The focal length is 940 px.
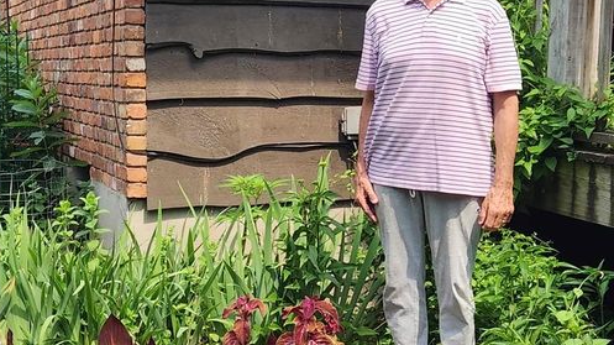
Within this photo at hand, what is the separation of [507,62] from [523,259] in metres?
0.87

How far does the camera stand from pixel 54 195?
564 centimetres

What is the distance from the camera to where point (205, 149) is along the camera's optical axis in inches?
183

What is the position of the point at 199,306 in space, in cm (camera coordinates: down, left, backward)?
(53, 42, -369)

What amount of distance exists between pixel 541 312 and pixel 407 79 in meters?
1.01

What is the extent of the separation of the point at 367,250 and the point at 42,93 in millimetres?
3117

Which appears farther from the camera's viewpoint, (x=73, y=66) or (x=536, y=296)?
(x=73, y=66)

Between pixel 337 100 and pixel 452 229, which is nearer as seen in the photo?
pixel 452 229

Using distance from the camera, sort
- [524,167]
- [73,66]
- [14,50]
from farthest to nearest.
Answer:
[14,50] → [73,66] → [524,167]

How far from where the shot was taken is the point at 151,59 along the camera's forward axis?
452cm

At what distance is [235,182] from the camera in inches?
152

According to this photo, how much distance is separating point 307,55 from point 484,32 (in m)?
1.81

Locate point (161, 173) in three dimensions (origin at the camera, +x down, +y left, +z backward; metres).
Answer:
(0.01, 0.72, -4.62)

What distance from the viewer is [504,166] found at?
3.05 metres

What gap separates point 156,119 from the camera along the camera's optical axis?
180 inches

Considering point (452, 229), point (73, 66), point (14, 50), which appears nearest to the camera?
point (452, 229)

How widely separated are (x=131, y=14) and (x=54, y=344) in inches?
68.0

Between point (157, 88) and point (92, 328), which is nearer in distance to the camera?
point (92, 328)

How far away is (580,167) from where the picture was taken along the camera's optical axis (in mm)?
4018

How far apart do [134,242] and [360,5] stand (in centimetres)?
182

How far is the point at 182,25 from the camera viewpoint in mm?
4531

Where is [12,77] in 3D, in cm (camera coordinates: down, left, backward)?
(-66, 205, -641)

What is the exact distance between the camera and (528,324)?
3390mm
